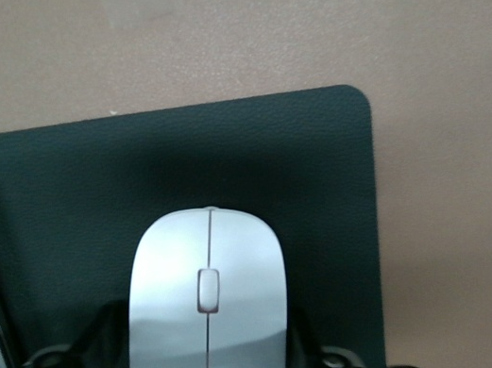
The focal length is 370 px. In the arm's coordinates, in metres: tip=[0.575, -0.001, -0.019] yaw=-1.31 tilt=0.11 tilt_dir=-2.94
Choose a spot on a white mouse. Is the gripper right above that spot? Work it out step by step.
White mouse: at (207, 303)
Spot straight below the gripper: (202, 321)
Error right in the picture ≈ 0.004 m
Error up in the picture ≈ 0.028 m
Picture right, in the arm's axes = (cos(yaw), sin(yaw)) = (cos(-1.31), sin(-1.31)) = (0.258, -0.966)
Picture up, in the arm's axes = (-sin(yaw), cos(yaw)) = (0.966, 0.258)
Move = error right · picture right + error up · picture up = 0.004 · (0.258, -0.966) + 0.028 · (0.966, 0.258) = (0.028, 0.003) m
New position = tip + move = (0.575, -0.001) + (0.028, 0.003) = (0.603, 0.002) m
Length of the move = √(0.028² + 0.003²) = 0.028 m
Lined up (within 0.02 m)? 0.028 ≥ 0.02, so no
